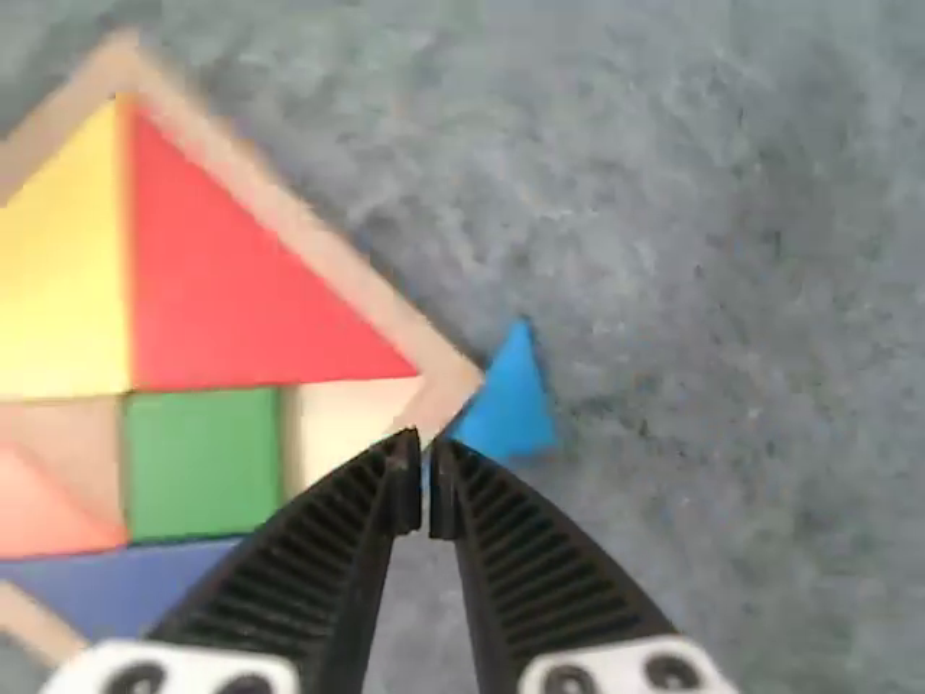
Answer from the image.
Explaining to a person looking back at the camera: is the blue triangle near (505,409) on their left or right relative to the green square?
left
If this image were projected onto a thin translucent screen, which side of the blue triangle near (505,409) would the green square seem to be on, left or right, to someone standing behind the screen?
right
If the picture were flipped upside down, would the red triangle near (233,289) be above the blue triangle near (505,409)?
no
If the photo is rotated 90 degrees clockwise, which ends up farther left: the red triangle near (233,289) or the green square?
the green square
